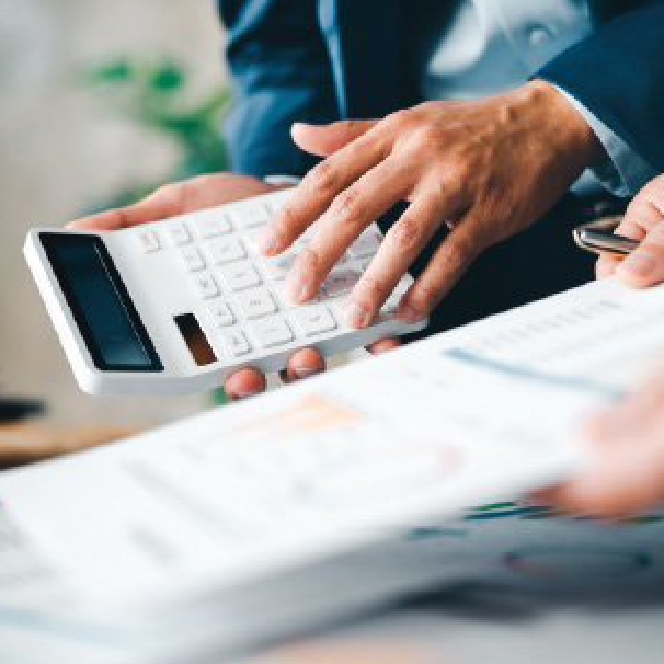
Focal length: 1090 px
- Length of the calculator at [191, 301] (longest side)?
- roughly 7.7 inches
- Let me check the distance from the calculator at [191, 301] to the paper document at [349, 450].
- roughly 10.0 inches
